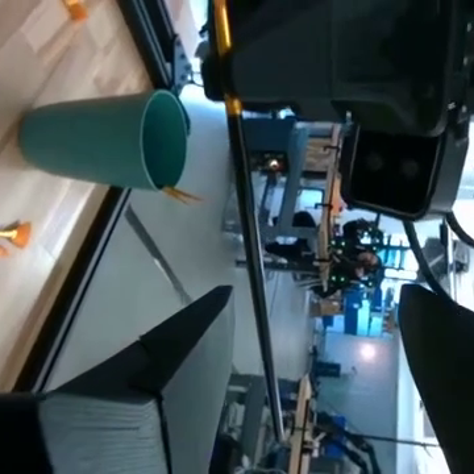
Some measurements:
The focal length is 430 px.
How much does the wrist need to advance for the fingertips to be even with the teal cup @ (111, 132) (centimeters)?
24.1

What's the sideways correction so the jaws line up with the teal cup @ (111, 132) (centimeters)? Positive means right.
-14.6

